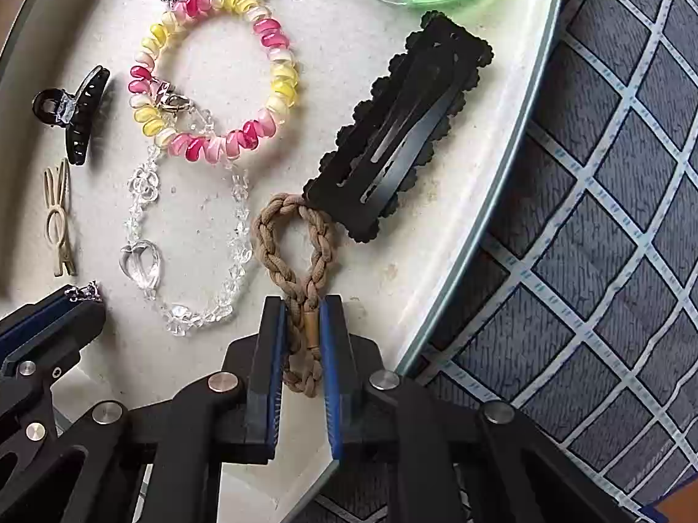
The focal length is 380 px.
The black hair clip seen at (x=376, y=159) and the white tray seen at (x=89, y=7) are 16.7 centimetres apart.
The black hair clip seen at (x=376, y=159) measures 2.8 centimetres across.
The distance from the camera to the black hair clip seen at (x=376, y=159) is 11.8 centimetres.
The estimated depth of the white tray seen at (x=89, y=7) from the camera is 15.5 centimetres.
